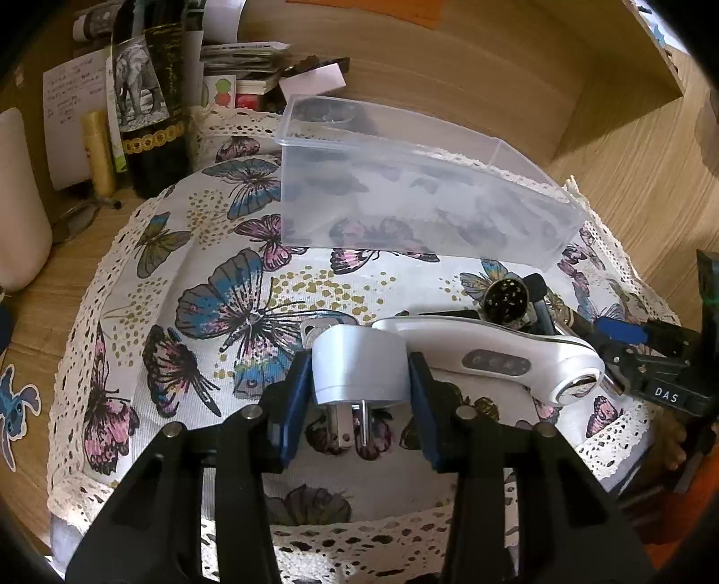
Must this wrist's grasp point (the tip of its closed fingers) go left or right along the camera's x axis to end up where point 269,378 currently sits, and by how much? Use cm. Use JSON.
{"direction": "left", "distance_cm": 4.2}

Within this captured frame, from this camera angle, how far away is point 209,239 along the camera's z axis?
16.6 cm

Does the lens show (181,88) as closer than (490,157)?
Yes

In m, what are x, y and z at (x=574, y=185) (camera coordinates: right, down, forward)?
(0.382, -0.187, 0.356)

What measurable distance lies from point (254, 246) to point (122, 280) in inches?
3.76

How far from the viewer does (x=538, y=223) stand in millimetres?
187

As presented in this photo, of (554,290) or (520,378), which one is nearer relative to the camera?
(520,378)

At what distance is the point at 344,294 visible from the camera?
161mm

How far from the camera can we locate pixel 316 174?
13.7cm

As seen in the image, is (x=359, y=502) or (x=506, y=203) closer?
(x=359, y=502)

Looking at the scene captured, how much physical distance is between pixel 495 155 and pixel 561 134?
0.888ft

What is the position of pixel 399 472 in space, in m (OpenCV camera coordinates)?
(0.017, 0.080, 0.101)

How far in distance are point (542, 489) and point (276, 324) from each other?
0.13m

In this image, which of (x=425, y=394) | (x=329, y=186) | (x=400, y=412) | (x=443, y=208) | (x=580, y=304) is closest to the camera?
(x=425, y=394)

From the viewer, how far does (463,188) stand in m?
0.16

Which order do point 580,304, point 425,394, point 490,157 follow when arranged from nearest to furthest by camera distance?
point 425,394, point 580,304, point 490,157

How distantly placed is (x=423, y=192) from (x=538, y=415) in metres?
0.15

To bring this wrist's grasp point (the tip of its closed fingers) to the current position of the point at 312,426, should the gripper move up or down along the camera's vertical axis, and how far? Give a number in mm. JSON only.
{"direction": "down", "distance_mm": 25}

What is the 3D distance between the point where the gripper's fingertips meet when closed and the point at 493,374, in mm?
75

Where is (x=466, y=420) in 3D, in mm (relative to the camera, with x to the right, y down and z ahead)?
(30, 37, 68)

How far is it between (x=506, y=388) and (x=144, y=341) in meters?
0.20

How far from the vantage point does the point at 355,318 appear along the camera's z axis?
0.15 meters

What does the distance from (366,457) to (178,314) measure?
117 millimetres

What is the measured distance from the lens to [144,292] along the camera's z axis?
12.4cm

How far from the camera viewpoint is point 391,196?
156mm

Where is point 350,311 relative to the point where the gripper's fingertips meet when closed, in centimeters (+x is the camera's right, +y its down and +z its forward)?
(-0.5, -2.3, 2.4)

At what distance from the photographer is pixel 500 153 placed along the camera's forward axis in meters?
0.29
